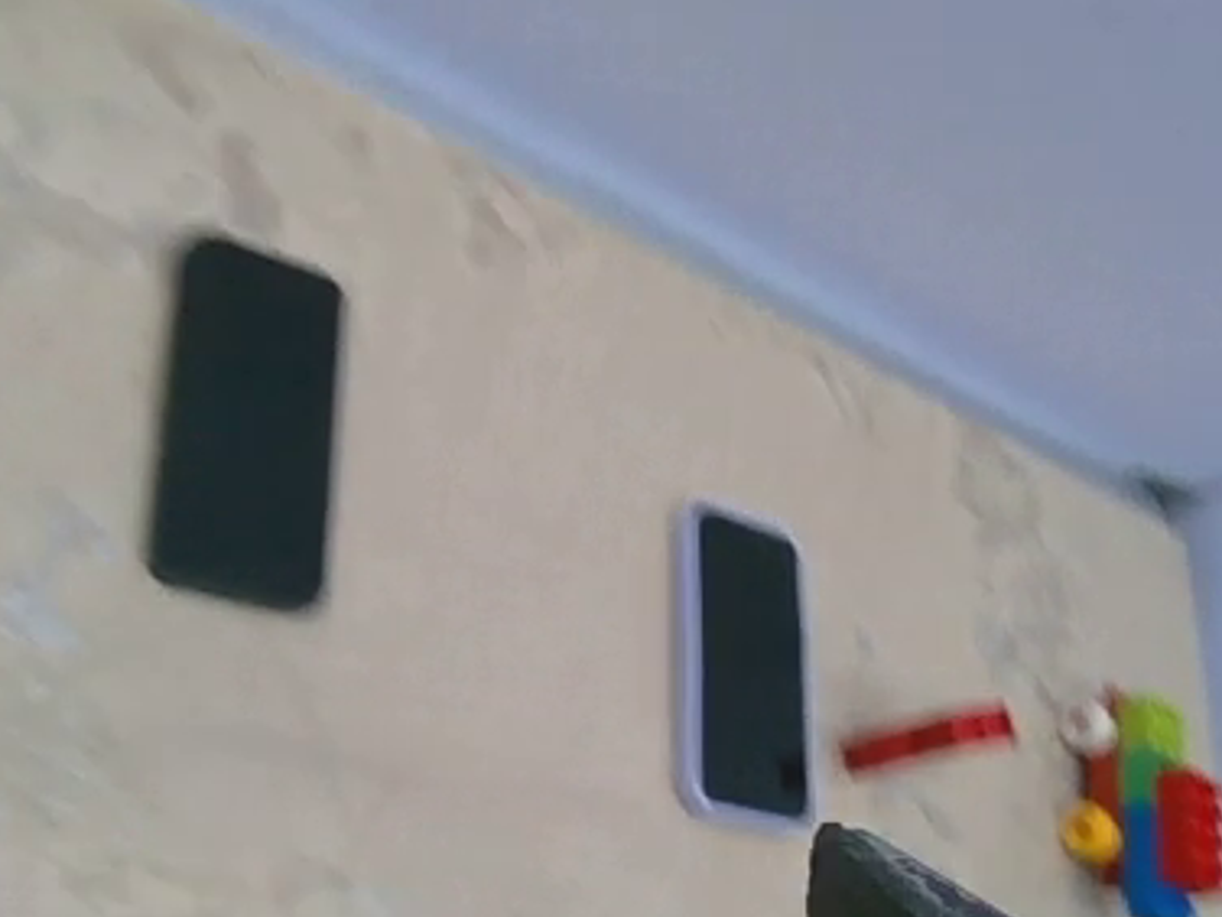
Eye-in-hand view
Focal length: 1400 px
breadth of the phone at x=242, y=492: 7cm.
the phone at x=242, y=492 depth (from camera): 52cm.
